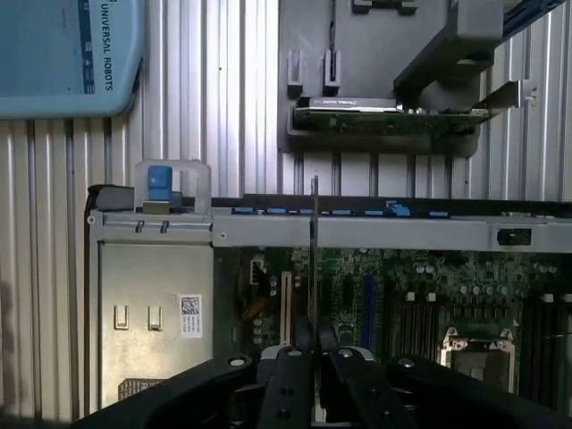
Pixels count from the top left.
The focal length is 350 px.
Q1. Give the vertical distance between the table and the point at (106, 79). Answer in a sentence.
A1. Its height is 3.4 cm.

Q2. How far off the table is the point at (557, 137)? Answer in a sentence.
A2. Its height is 0.0 cm.

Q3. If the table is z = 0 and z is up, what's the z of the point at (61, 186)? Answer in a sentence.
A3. Its height is 0.0 cm.

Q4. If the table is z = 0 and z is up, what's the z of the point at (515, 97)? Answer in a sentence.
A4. It's 12.4 cm up.

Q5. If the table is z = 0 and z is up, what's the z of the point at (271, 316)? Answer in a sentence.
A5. It's 2.2 cm up.

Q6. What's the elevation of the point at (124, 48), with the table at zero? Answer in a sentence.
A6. Its height is 3.5 cm.

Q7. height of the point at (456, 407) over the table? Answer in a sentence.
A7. Its height is 28.8 cm.

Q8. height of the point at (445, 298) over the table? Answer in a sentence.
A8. It's 2.3 cm up.

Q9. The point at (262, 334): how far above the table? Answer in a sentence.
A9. It's 2.3 cm up.

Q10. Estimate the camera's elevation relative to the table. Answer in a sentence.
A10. The camera is at 37.1 cm.

